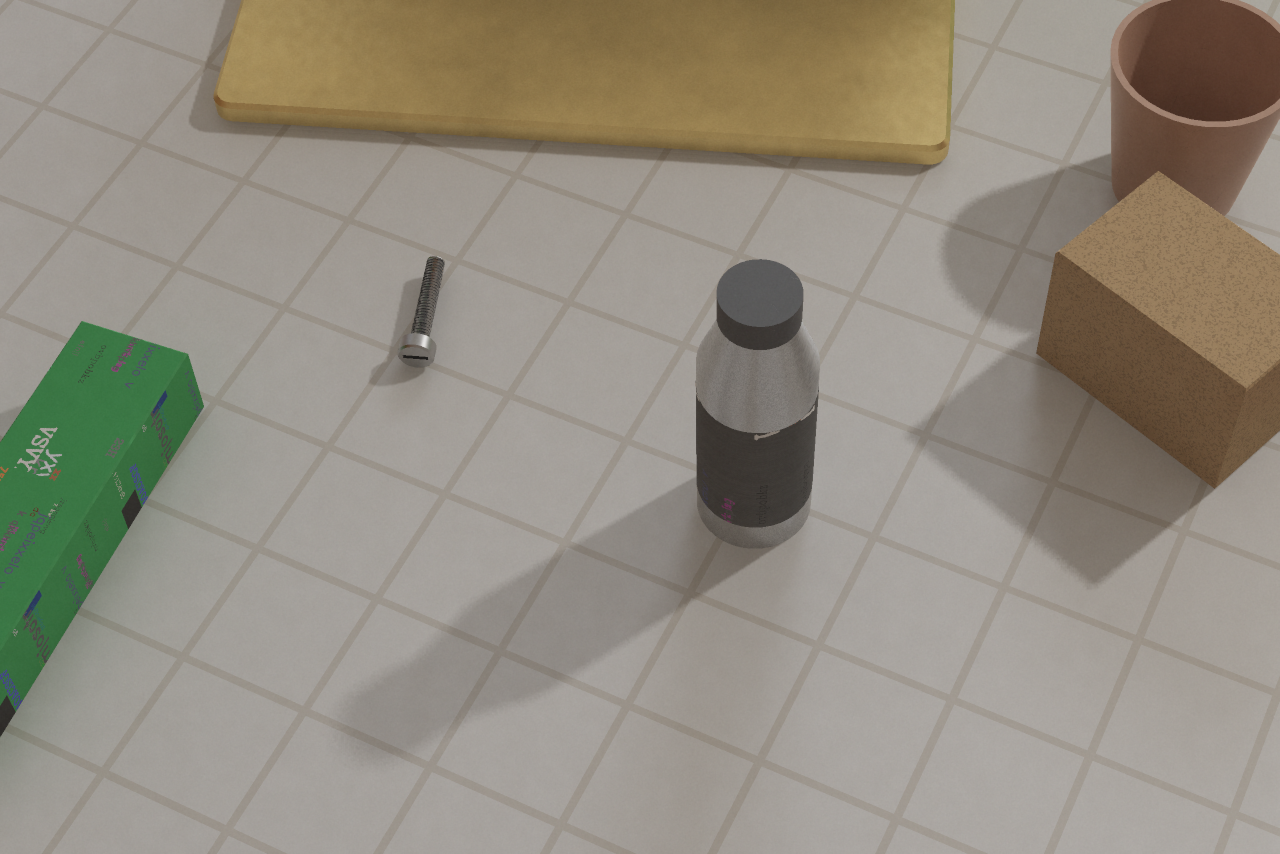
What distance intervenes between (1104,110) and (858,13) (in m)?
0.118

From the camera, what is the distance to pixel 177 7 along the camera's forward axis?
3.449 feet

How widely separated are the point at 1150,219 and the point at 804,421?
17.1cm

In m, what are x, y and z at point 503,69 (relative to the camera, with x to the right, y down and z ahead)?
(-0.061, -0.159, 1.006)

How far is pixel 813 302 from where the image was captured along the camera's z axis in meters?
0.940

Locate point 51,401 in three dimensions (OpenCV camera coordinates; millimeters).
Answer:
(-227, -10, 874)

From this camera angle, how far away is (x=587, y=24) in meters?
1.021

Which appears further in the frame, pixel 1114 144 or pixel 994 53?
pixel 994 53

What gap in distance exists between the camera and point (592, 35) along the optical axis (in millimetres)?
1017

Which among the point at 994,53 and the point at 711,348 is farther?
the point at 994,53

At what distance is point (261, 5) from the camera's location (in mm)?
1034

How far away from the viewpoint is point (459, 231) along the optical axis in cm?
96.7

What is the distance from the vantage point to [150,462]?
34.76 inches

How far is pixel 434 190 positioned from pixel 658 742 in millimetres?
286

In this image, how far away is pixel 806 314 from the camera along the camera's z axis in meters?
0.936

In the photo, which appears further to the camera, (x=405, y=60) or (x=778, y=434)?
(x=405, y=60)

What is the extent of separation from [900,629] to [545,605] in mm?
134

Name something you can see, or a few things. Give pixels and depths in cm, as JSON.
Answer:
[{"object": "bolt", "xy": [419, 337], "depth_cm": 91.5}, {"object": "box", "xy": [1172, 326], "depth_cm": 84.6}]
